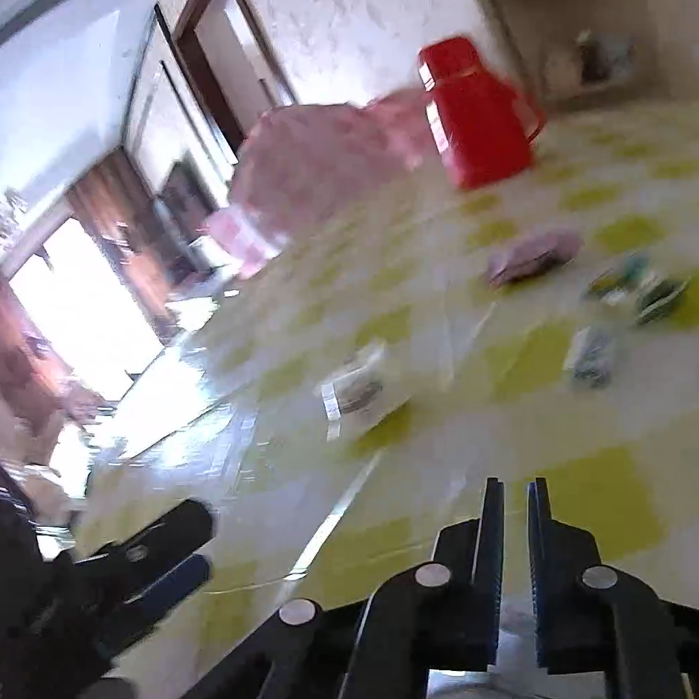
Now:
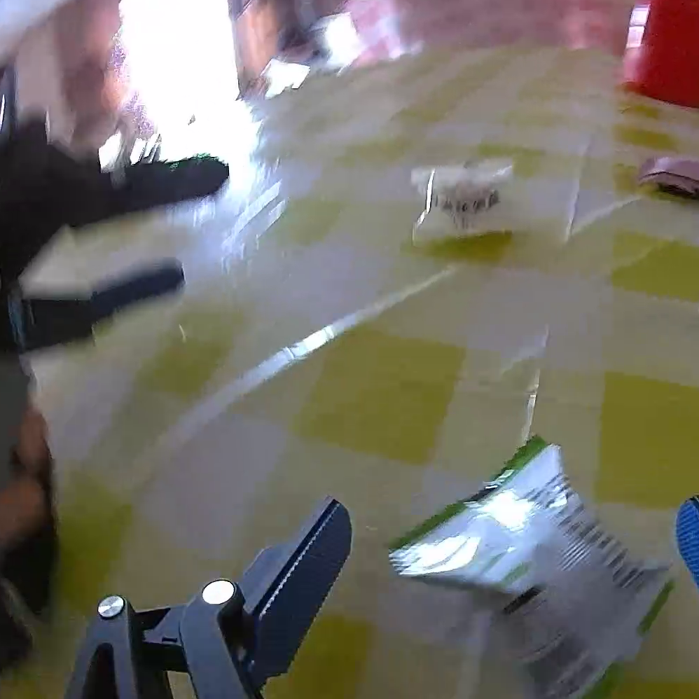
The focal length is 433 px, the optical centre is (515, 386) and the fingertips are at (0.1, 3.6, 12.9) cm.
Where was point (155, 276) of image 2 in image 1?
[183, 564]
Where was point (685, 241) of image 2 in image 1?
[544, 322]
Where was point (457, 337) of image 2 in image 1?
[399, 511]
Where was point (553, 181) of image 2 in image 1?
[425, 330]
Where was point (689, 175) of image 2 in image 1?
[525, 259]
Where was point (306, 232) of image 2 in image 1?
[261, 478]
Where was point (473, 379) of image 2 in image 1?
[422, 538]
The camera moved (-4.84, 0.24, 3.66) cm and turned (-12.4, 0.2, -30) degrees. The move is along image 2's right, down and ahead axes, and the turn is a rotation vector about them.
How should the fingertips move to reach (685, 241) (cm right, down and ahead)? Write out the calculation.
Match in image 1: (544, 322)
Lens distortion: too large to triangulate
Estimated depth ≈ 23.3 cm
Right of the camera ≈ 10.1 cm
Down from the camera ≈ -8.6 cm
Offset = (right, down, depth) - fingertips = (10.1, -8.6, 23.3) - (0.1, 3.6, 12.9) = (10.0, -12.2, 10.4) cm
Would the fingertips close on that exact spot? no
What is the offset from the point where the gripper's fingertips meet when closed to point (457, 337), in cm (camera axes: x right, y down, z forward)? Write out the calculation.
Match in image 1: (399, 511)
Lens distortion: too large to triangulate
Estimated depth ≈ 17.7 cm
Right of the camera = (x - centre x) * depth / focal length = (457 - 515) * 17.7 / 433 = -2.4 cm
Down from the camera = (y - centre y) * depth / focal length = (337 - 386) * 17.7 / 433 = -2.0 cm
Offset = (right, down, depth) - fingertips = (-2.4, -2.0, 17.7) - (0.1, 3.6, 12.9) = (-2.5, -5.6, 4.8) cm
Would the fingertips close on that exact spot? no
